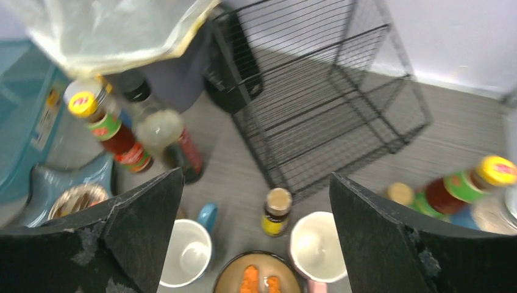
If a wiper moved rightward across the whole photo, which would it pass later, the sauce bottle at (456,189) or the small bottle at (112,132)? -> the sauce bottle
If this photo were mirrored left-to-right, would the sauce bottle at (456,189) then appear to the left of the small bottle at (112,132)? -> yes
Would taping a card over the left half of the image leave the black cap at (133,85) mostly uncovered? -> no
